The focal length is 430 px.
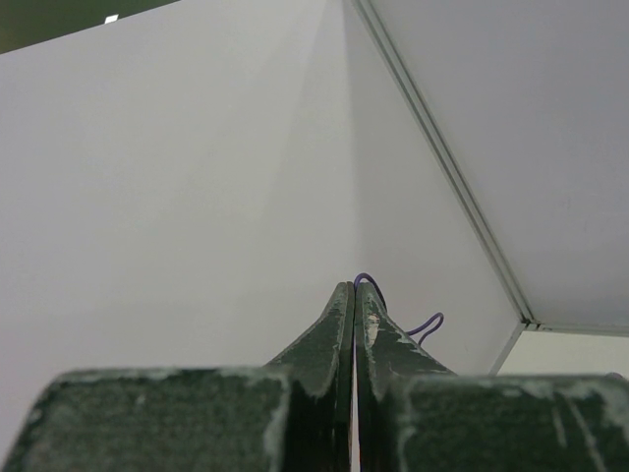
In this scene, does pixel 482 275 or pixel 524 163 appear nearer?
pixel 524 163

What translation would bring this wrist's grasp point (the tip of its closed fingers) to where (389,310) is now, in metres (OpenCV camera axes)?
(0.133, 0.126, 0.670)

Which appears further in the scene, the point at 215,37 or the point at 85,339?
the point at 215,37

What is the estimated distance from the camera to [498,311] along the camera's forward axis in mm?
999

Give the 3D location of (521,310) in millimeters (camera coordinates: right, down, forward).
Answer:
(528, 190, 1030)

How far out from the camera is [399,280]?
83.8 centimetres

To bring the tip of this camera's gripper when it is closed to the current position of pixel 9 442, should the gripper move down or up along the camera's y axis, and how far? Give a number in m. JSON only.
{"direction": "down", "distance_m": 0.212}

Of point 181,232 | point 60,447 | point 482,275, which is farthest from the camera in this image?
point 482,275

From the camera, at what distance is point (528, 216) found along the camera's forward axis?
0.883m

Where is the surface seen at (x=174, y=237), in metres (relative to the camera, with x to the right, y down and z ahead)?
(-0.195, 0.002, 0.624)

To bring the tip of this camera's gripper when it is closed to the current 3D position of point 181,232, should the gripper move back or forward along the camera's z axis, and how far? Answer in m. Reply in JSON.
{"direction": "forward", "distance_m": 0.482}

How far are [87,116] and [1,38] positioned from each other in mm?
2272

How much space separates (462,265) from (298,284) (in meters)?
0.430

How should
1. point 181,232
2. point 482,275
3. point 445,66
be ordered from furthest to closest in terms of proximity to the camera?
point 482,275
point 445,66
point 181,232

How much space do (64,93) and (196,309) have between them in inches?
12.83

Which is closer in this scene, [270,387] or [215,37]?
[270,387]

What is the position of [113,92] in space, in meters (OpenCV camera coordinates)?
(-0.268, -0.193, 0.602)

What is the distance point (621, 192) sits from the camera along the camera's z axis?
713mm

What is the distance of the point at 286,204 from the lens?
0.723 m

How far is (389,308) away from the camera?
818mm

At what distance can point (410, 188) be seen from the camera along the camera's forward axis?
2.896 feet

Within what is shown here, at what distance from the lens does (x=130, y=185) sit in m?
0.602

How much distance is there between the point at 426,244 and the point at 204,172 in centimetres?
47.8

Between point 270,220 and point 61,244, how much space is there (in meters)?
0.285

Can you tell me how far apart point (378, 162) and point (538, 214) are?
36.4 centimetres

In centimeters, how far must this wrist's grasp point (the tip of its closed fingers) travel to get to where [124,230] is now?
51.8

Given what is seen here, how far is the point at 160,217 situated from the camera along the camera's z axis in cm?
61.8
